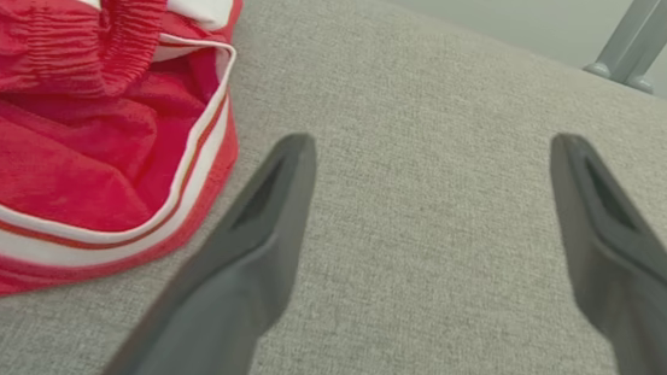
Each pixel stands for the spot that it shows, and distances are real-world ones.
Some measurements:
If I drew a straight line from the point at 583,99 to the point at 560,82, how long would it be?

2.1 cm

Estimate the camera's range to the point at 439,355.

21.7 cm

Please report the distance between the lens and the point at 36,315.

19.7 cm

Compare the depth of the point at 217,281 and the point at 553,288. Which is farther?

The point at 553,288

Compare the depth of the point at 397,204 and the point at 583,99. Which is farther?

The point at 583,99

how far away is the point at 560,82 from the camera in this shot

40.2 cm

How far do you reckon the point at 553,288 is from the point at 217,281?

20.3 cm

